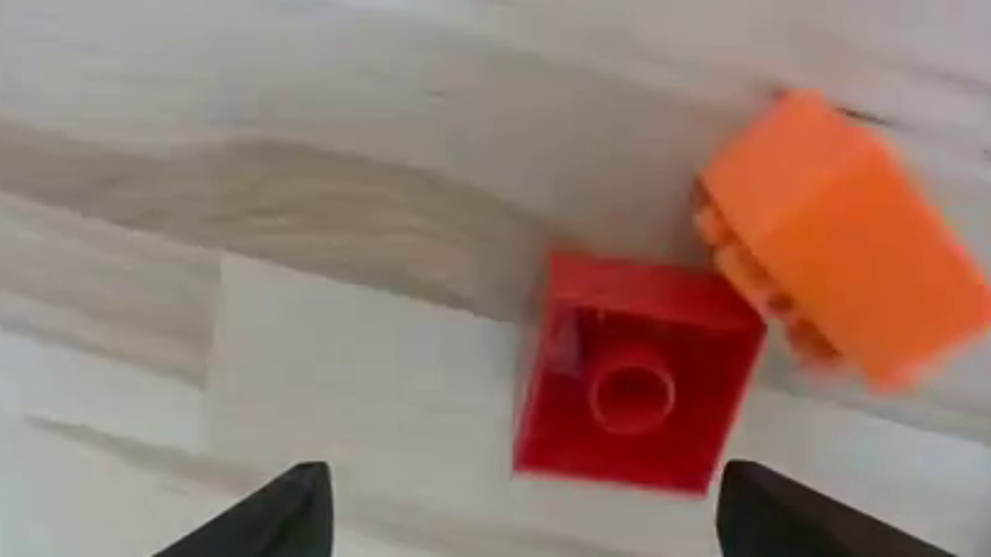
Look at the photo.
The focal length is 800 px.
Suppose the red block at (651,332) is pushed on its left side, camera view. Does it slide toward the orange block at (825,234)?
Yes.
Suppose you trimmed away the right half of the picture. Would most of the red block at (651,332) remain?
No.
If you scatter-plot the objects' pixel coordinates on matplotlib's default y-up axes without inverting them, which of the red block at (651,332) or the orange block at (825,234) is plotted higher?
The red block.
